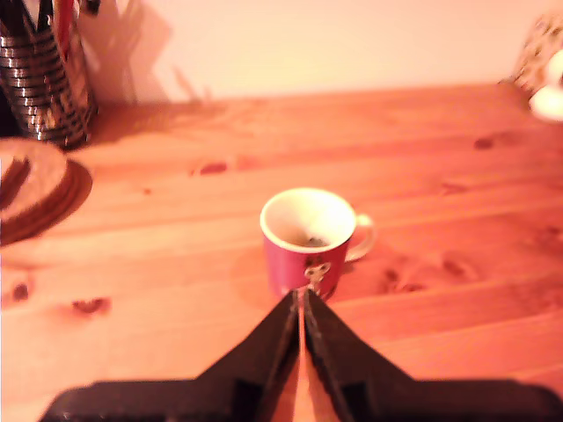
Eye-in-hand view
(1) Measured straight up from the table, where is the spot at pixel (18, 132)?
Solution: It's 22 mm up.
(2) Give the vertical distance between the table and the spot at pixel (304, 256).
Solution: Its height is 76 mm.
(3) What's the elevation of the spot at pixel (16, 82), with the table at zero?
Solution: It's 103 mm up.
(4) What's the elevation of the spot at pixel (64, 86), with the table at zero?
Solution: It's 84 mm up.
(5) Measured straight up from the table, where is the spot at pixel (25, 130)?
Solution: It's 32 mm up.
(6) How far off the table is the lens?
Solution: The camera is at 311 mm.
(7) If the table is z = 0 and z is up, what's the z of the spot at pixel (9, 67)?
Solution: It's 124 mm up.
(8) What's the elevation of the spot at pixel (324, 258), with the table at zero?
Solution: Its height is 71 mm.
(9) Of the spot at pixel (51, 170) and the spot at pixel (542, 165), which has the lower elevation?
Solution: The spot at pixel (542, 165) is lower.
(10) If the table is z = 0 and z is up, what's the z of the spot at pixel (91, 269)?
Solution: It's 0 mm up.
